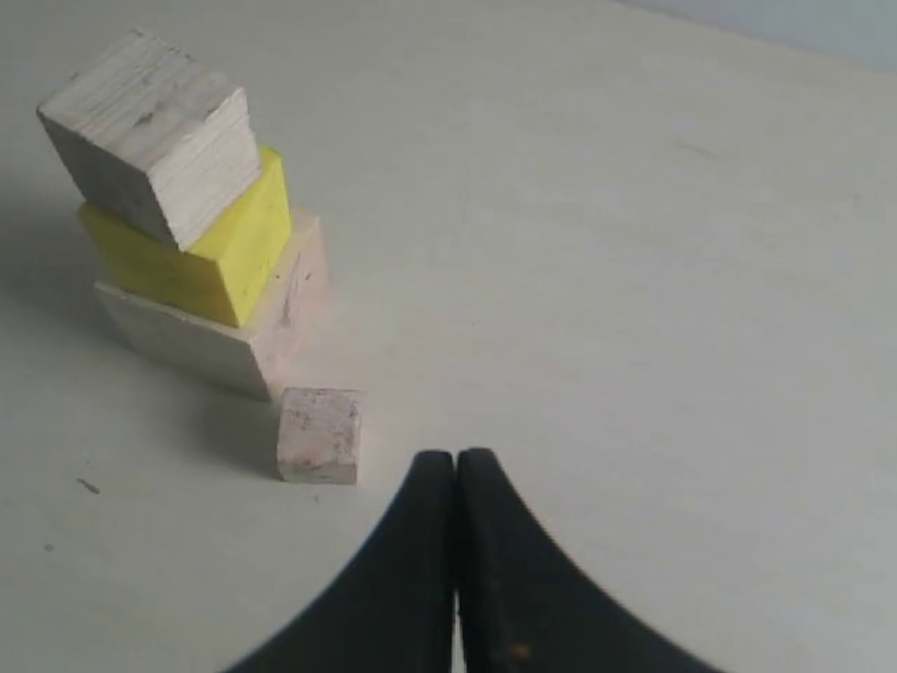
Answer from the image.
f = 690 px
1. If the photo were cut vertically halfway between the smallest cube at <318, 440> and the top cube at <150, 133>, would the top cube at <150, 133> be on the right or left piece?
left
2. If the image were flipped vertically, which would be further left, the smallest cube at <318, 440> or the top cube at <150, 133>?
the top cube
